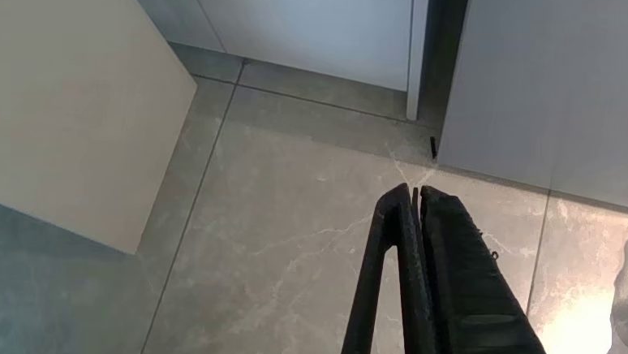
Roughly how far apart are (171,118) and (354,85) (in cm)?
29.1

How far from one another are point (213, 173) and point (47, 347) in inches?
14.20

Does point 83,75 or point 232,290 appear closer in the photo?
point 83,75

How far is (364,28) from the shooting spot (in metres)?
0.66

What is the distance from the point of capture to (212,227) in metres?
0.83

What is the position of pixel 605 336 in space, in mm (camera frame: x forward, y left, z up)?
(690, -425, -231)

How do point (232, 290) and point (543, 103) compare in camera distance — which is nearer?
point (543, 103)

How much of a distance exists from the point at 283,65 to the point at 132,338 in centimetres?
46.9

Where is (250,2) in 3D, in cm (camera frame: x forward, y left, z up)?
(69.0, 7.6, 21.8)

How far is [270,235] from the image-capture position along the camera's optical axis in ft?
2.66

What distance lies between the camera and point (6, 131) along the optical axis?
56.3 centimetres

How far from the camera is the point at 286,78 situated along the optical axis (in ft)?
2.88

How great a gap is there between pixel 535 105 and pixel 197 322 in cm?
56.6

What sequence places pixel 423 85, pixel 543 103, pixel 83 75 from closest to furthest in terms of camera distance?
pixel 543 103, pixel 83 75, pixel 423 85

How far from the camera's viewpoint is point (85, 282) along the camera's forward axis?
2.728 feet

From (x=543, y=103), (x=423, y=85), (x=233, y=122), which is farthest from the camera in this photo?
(x=233, y=122)

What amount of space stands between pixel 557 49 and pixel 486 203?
0.34 meters

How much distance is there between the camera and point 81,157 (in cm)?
66.9

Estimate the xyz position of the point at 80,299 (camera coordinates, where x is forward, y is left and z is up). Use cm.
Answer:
(82.5, 35.3, -18.9)

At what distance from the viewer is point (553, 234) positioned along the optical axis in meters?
0.74

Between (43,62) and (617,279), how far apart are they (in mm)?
785

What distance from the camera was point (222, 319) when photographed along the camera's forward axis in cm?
78.7

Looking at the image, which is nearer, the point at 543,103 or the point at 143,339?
the point at 543,103
